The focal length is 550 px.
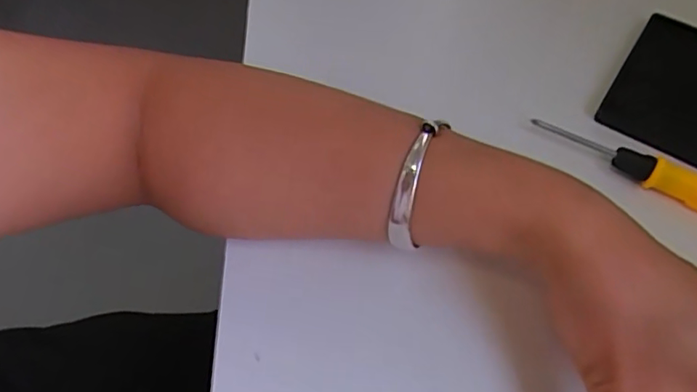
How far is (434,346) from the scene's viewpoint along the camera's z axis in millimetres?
256

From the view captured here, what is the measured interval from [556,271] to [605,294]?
0.02m

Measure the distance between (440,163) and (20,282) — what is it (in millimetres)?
427

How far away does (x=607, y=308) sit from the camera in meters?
0.21

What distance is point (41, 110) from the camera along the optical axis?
0.23m

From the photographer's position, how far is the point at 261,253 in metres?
0.28

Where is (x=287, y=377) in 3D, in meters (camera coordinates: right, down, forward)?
(-0.028, 0.083, 0.255)

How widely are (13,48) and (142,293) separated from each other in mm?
323

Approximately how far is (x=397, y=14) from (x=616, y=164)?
1.058 feet

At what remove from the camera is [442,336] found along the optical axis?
0.842 feet

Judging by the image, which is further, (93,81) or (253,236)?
(253,236)

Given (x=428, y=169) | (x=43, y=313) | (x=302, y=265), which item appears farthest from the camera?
(x=43, y=313)

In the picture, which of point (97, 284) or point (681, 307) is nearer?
point (681, 307)

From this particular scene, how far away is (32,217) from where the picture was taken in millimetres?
245

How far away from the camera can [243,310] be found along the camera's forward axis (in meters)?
0.26

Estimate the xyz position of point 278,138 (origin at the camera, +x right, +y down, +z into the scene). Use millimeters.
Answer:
(-31, -25, 238)

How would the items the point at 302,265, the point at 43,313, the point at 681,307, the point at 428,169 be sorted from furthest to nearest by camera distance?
the point at 43,313 → the point at 302,265 → the point at 428,169 → the point at 681,307

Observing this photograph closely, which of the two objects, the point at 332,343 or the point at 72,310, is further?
the point at 72,310

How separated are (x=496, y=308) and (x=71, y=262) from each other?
38.9 cm

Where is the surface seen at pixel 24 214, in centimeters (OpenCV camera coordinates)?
(-14.6, 0.8, 24.3)

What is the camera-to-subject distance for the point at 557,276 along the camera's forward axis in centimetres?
21.9

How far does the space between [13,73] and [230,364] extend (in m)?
0.16

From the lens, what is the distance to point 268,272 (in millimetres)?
272
